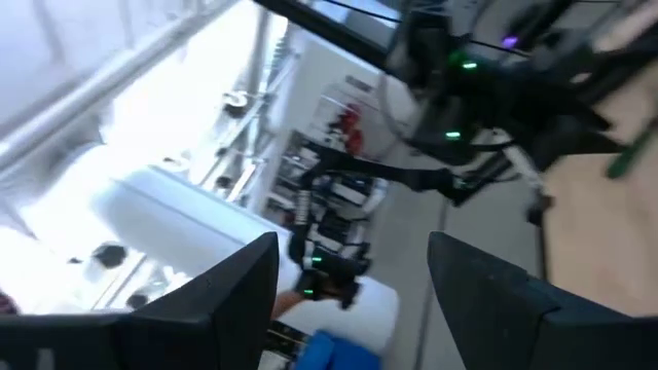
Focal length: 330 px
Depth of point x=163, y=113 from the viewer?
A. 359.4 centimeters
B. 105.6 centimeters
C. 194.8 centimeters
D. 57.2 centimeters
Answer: A
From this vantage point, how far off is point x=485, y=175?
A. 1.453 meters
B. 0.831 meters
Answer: B
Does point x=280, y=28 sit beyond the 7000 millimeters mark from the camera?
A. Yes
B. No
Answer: B
